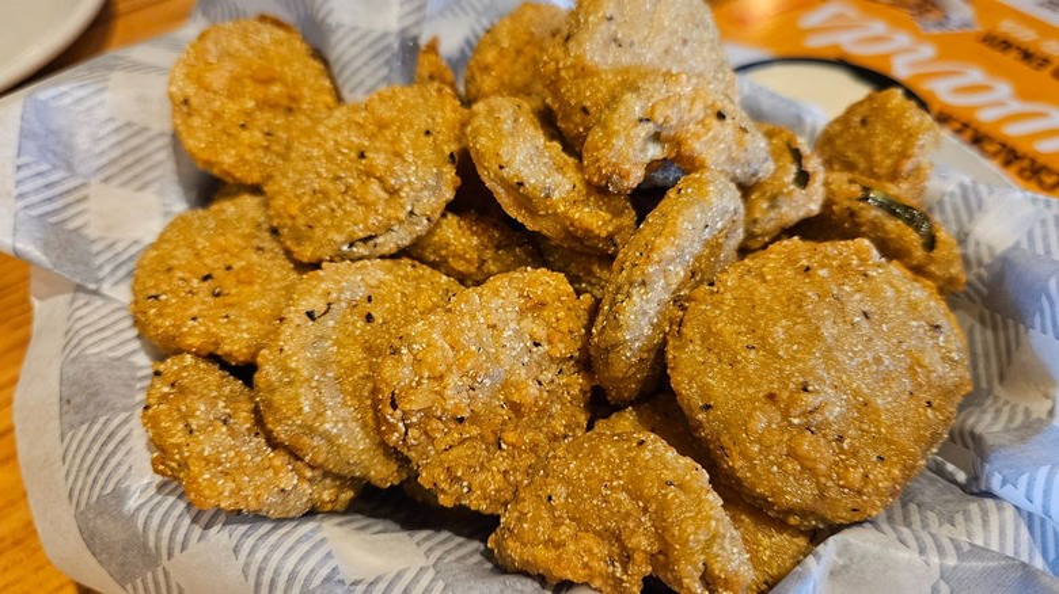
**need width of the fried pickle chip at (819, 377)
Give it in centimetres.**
4.3cm

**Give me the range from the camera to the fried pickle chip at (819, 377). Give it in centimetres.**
14.2cm

